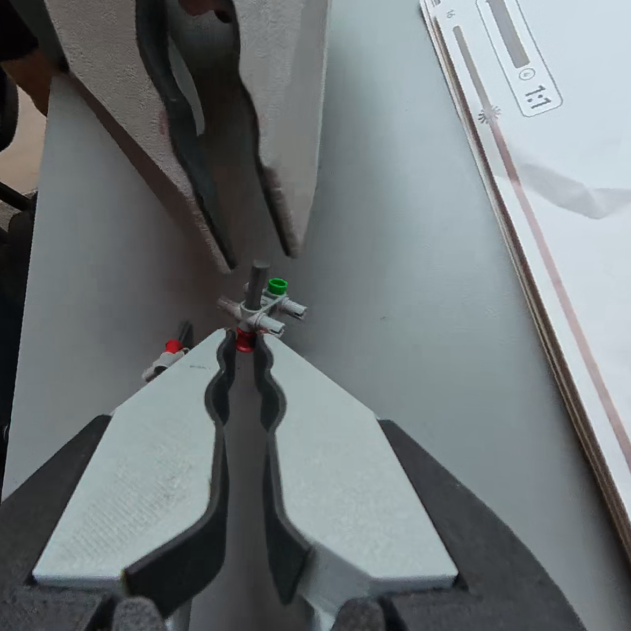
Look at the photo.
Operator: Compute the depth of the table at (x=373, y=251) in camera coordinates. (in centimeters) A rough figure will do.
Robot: 17cm.
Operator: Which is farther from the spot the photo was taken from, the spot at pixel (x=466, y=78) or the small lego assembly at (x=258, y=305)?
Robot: The spot at pixel (x=466, y=78).
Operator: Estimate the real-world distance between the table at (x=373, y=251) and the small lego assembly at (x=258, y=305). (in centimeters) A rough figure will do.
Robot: 5cm.
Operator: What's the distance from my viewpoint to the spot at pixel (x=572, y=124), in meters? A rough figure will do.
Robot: 0.16m.
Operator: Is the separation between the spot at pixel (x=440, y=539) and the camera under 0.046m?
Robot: Nope.
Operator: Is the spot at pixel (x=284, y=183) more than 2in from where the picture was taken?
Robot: Yep.
